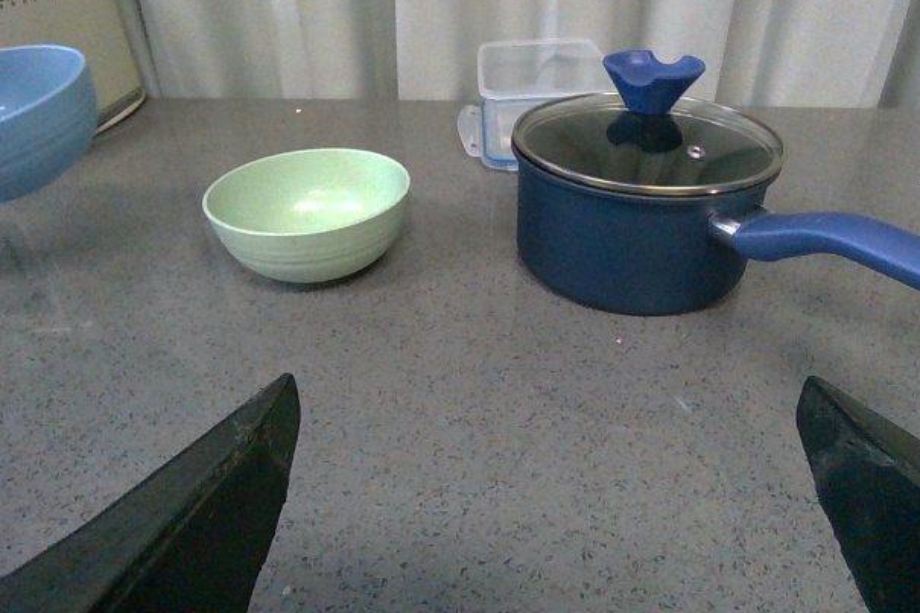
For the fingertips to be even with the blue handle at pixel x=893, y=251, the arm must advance 5.8 inches.
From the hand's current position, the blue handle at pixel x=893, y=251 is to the right.
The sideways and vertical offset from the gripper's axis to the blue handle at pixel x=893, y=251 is 6.5 inches to the right and 2.3 inches down.
